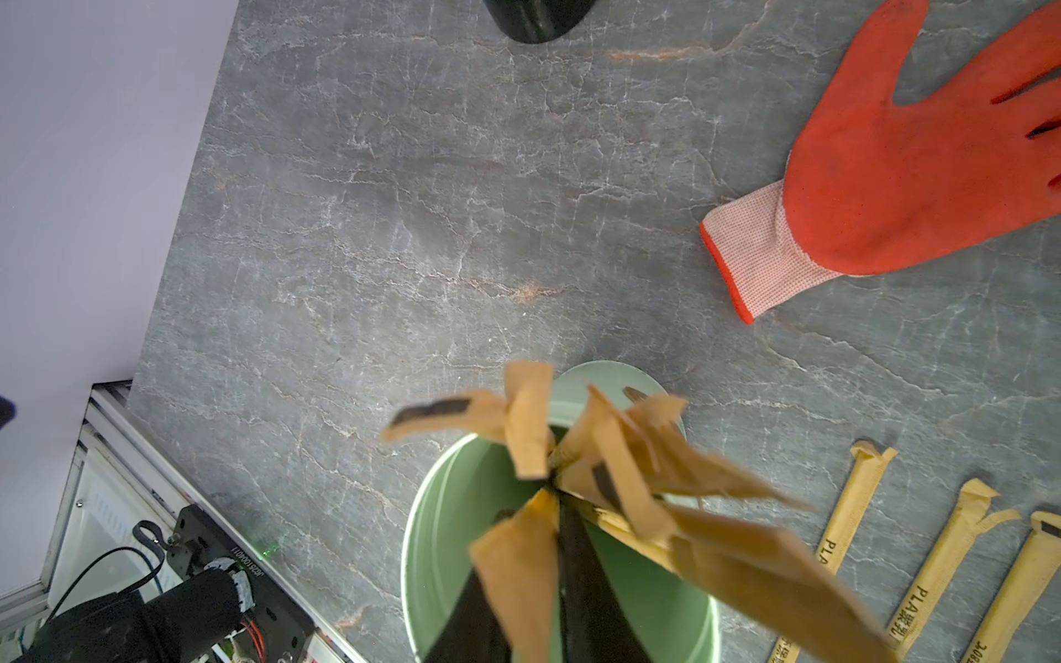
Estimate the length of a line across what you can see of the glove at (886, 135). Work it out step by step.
True size ≈ 12.3 cm
Edges: (853, 40), (930, 259)
Apparent size = √((930 − 853)² + (259 − 40)²) = 232 px
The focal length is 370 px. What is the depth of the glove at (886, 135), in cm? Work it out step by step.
Depth = focal length × true size / apparent size = 370 × 12.3 / 232 = 19.6 cm
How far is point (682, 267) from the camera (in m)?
0.246
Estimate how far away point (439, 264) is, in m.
0.304
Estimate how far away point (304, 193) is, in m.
0.352
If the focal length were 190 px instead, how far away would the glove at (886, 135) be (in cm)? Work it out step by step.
Depth = focal length × true size / apparent size = 190 × 12.3 / 232 = 10.1 cm
